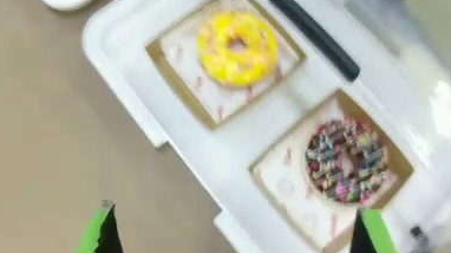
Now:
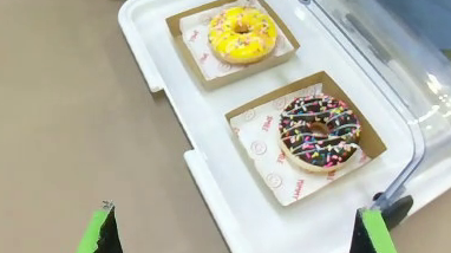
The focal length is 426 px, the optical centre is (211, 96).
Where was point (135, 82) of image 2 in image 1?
[127, 132]
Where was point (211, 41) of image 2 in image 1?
[206, 66]
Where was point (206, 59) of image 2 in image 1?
[201, 85]
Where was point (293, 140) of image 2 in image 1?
[324, 182]
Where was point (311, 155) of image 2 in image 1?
[344, 196]
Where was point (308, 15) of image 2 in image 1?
hidden
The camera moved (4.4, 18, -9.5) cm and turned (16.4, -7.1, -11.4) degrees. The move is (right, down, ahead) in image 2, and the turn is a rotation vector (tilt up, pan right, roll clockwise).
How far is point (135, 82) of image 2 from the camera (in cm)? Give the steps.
Same point in image 1: (127, 132)
Lens distortion: small
Without the rotation = (127, 132) rotated by (-16.4, 7.1, 11.4) degrees = (159, 246)
Disparity in y = 246 − 82 = 164 px
Pixels from centre = 246 − 96 = 150 px
Depth = (focal length × move down − pixels from centre × move ahead) / disparity = (426 × 18 − 150 × (-9.5)) / 164 = (7668 − (-1425)) / 164 = 9093 / 164 = 55.4 cm
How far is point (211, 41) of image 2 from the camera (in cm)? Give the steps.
Same point in image 1: (206, 66)
Lens distortion: small
Without the rotation = (206, 66) rotated by (-16.4, 7.1, 11.4) degrees = (253, 194)
Disparity in y = 194 − 41 = 153 px
Pixels from centre = 194 − 96 = 98 px
Depth = (focal length × move down − pixels from centre × move ahead) / disparity = (426 × 18 − 98 × (-9.5)) / 153 = (7668 − (-931)) / 153 = 8599 / 153 = 56.2 cm
